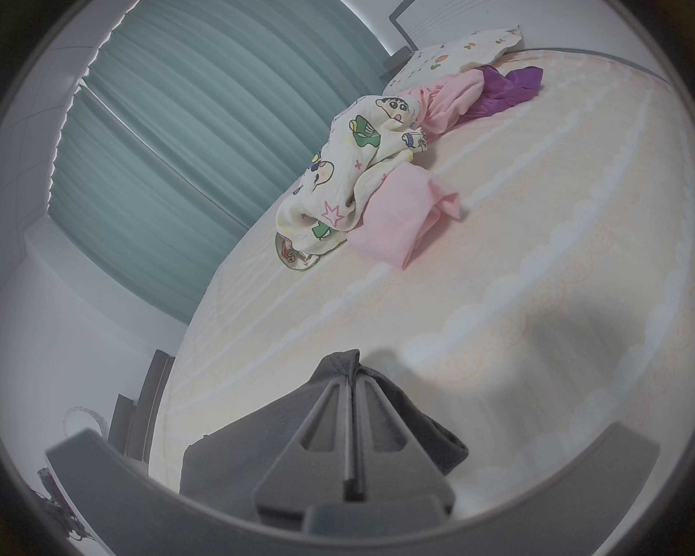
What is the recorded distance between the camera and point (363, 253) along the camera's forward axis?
18.4 centimetres

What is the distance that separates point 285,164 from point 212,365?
136.6cm

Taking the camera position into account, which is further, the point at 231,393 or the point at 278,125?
the point at 278,125

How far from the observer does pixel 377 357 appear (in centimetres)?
11.7

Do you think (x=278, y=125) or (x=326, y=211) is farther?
(x=278, y=125)

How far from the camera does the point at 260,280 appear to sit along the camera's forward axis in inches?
14.29

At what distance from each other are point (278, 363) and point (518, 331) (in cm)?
19.7

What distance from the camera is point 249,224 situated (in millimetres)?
1435

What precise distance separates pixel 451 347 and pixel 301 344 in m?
0.13

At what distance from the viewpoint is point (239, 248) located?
0.92 m

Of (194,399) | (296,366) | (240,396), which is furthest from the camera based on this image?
(194,399)

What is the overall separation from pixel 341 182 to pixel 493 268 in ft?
0.46

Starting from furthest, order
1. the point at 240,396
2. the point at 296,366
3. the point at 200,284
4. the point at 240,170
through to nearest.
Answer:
1. the point at 200,284
2. the point at 240,170
3. the point at 240,396
4. the point at 296,366

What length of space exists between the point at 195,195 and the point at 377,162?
5.474ft

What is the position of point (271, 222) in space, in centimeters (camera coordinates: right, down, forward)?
(-29.3, -21.2, 68.8)

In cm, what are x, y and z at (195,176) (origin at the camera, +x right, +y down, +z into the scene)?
(-114.0, -76.5, 109.3)

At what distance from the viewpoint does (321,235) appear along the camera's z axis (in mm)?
209

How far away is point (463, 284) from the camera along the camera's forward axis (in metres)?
0.11

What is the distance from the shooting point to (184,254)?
1434mm

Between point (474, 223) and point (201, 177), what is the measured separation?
1.70 meters

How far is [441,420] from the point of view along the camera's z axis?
74 millimetres

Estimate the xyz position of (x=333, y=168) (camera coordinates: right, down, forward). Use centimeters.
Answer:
(-1.3, -10.3, 16.5)
